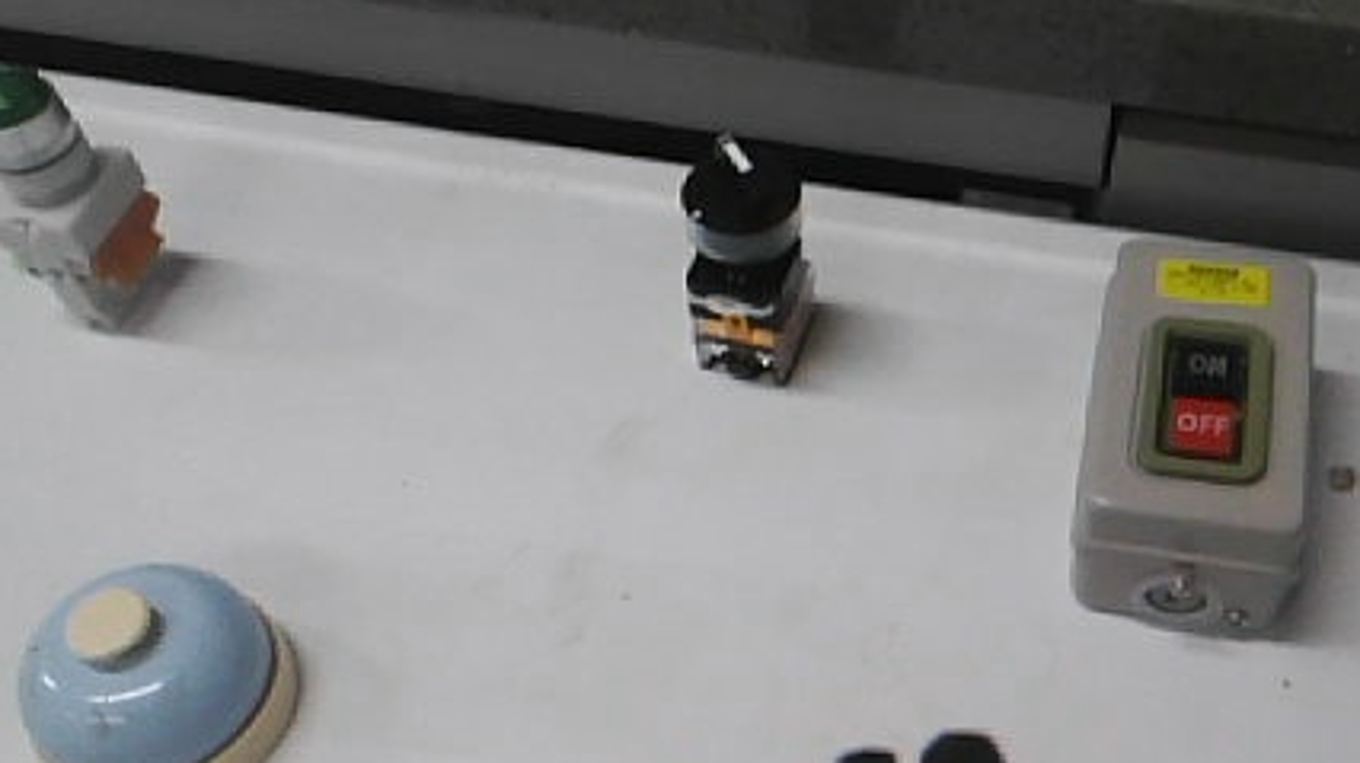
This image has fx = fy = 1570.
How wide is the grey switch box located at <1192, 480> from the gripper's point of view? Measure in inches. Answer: 2
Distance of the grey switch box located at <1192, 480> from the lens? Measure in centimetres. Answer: 40
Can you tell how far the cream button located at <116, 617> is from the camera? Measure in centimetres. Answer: 38
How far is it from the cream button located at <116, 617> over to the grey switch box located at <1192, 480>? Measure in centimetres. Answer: 27
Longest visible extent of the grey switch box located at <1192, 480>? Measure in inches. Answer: 4
